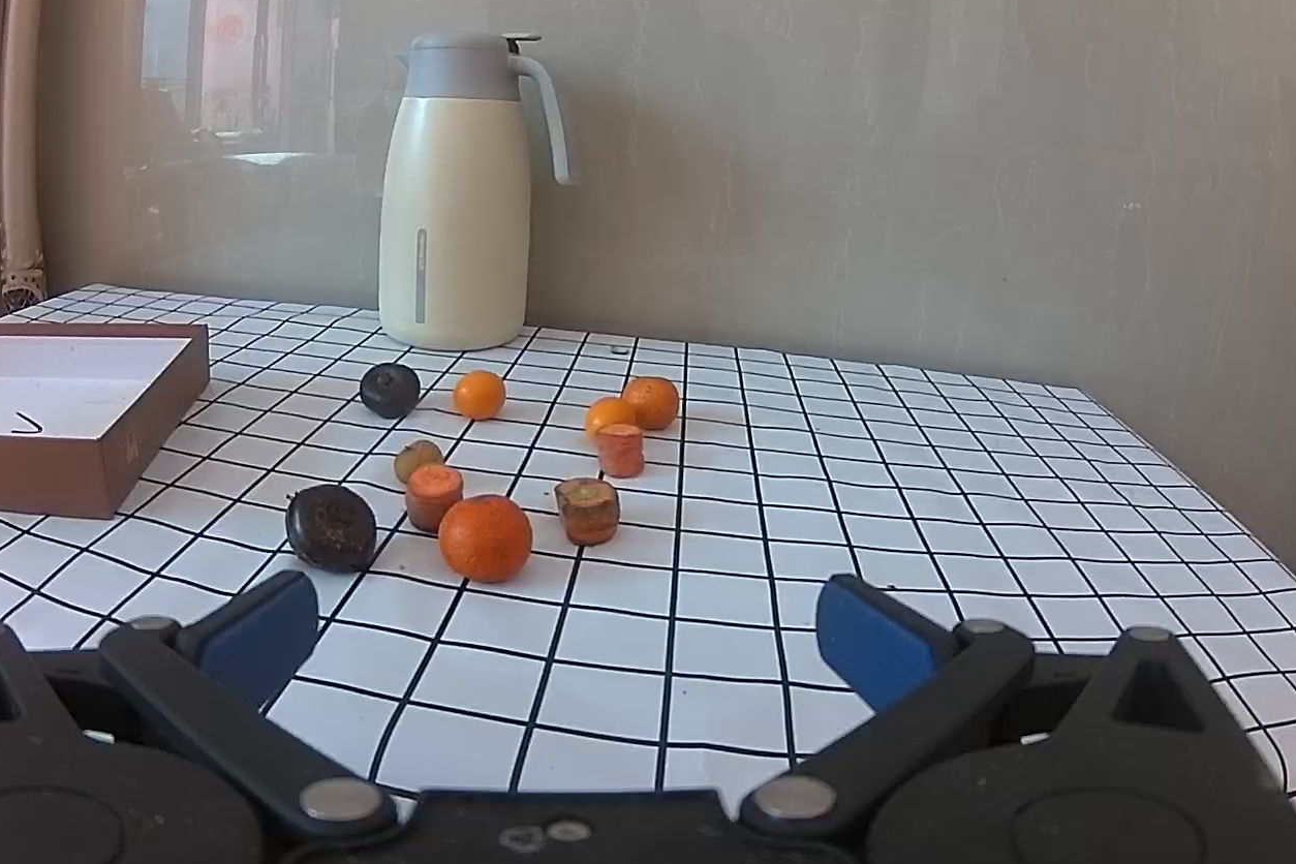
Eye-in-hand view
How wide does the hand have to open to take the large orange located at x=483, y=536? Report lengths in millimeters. 42 millimeters
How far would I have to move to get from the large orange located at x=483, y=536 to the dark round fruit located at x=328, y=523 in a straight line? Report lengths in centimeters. 7.1 centimeters
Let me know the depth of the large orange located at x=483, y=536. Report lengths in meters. 0.334 meters
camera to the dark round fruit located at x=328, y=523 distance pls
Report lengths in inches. 13.1 inches
